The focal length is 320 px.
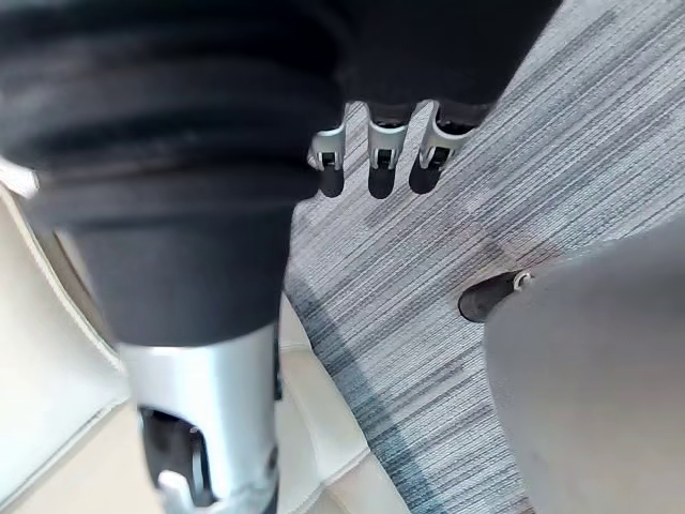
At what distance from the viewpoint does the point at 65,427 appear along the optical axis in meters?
0.32

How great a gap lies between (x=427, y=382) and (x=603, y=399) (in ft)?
1.51

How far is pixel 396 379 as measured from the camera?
59.8cm

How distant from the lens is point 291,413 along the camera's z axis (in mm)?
416

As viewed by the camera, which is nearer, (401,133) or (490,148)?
(401,133)

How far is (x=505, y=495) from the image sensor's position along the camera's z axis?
0.51m

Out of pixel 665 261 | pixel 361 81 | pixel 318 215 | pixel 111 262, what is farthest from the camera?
pixel 318 215

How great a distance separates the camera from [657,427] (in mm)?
119

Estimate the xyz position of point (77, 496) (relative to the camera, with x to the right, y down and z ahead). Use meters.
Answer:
(-0.270, 0.239, 0.330)

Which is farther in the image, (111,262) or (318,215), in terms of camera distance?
(318,215)

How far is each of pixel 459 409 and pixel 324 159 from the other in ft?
1.76

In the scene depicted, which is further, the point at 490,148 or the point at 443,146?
the point at 490,148

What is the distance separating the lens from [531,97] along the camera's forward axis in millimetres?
563

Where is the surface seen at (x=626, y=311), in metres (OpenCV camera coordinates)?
(0.133, 0.019, 0.146)

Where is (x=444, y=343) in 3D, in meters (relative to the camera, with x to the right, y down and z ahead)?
(0.196, 0.132, 0.572)

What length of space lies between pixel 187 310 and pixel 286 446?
0.38 m

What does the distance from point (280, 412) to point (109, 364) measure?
0.645 feet

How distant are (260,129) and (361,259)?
0.61 metres

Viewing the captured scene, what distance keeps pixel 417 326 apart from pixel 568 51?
0.54 meters

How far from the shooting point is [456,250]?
1.913 ft

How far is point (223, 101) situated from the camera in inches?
1.65

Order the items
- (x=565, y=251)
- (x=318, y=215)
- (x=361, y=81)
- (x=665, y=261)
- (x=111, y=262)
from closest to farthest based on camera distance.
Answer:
(x=111, y=262)
(x=361, y=81)
(x=665, y=261)
(x=565, y=251)
(x=318, y=215)

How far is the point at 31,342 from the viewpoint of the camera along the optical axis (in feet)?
0.91
